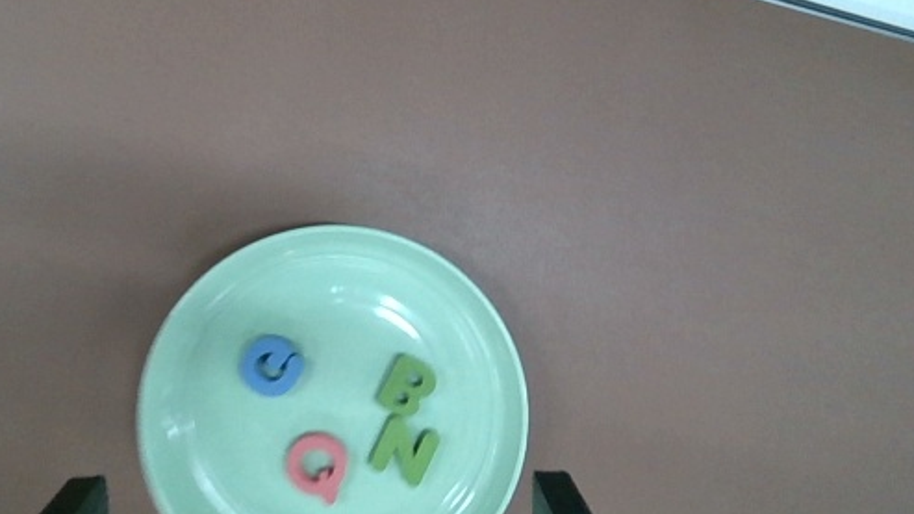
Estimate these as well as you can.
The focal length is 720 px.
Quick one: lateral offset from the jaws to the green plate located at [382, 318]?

0.8 inches right

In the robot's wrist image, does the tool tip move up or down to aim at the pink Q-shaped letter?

down

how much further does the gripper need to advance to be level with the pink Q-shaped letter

approximately 8.3 inches

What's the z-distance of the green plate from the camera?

approximately 15.3 inches

